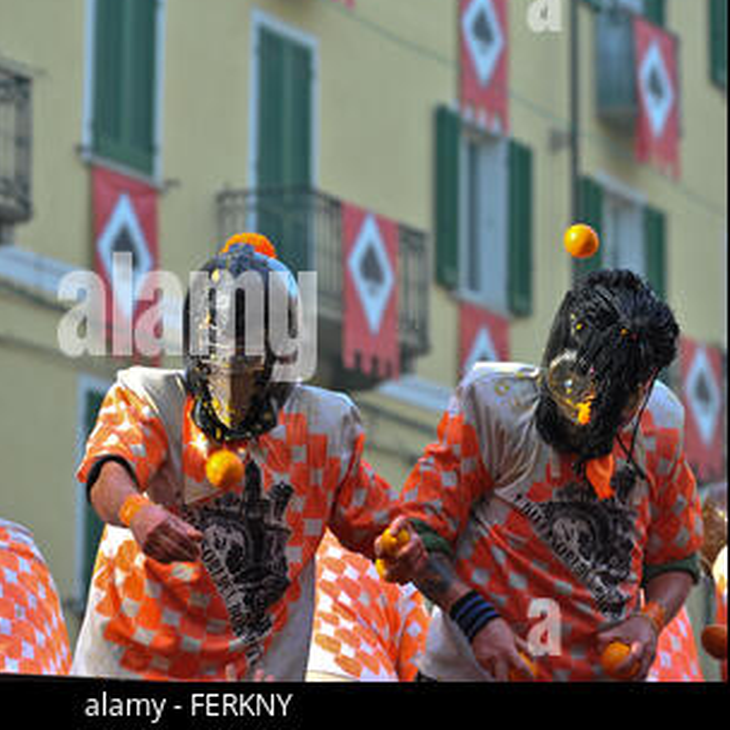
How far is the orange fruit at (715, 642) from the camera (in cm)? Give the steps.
Endpoints: (715, 624), (715, 658)
True size ≈ 5.9 cm
Size in pixels = 658 − 624 = 34 px
Focal length ≈ 3030 px
Depth = focal length × true size / size in pixels = 3030 × 5.9 / 34 = 525.8 cm
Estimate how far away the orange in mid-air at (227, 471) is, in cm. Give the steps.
Endpoints: (224, 448), (224, 490)
True size ≈ 6.7 cm
Size in pixels = 490 − 448 = 42 px
Depth = focal length × true size / size in pixels = 3030 × 6.7 / 42 = 483.4 cm
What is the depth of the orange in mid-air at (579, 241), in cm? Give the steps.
Endpoints: (563, 241), (600, 241)
True size ≈ 6.3 cm
Size in pixels = 600 − 563 = 37 px
Depth = focal length × true size / size in pixels = 3030 × 6.3 / 37 = 515.9 cm
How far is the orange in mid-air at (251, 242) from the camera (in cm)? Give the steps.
Endpoints: (222, 247), (276, 254)
True size ≈ 9.6 cm
Size in pixels = √((276 − 222)² + (254 − 247)²) = 54 px
Depth = focal length × true size / size in pixels = 3030 × 9.6 / 54 = 538.7 cm
